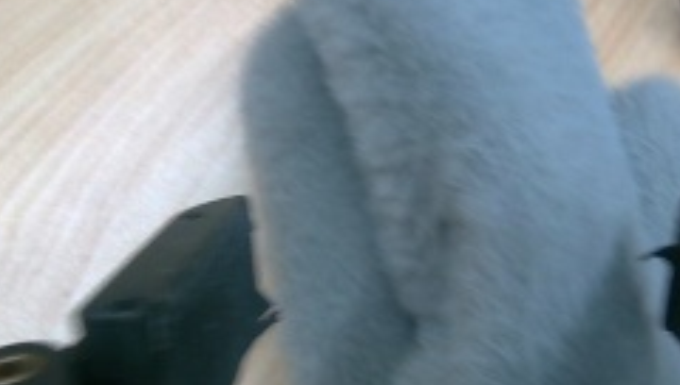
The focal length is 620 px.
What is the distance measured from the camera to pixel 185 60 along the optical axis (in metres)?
0.203

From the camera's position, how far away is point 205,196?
7.22 inches

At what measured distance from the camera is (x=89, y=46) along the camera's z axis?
20.2cm

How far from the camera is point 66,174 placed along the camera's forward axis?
0.183 meters

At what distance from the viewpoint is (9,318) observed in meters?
0.165

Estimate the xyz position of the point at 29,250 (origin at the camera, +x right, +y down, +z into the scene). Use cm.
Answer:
(-8.1, 1.6, 17.3)

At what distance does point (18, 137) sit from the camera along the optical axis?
0.187m

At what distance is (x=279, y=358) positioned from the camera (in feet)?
0.540

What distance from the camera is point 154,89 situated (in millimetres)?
198

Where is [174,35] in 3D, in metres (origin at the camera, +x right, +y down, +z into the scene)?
(-0.051, -0.049, 0.206)

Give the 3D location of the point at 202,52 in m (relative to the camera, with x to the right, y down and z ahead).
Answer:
(-0.042, -0.043, 0.205)

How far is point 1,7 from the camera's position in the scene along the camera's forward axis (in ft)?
0.673
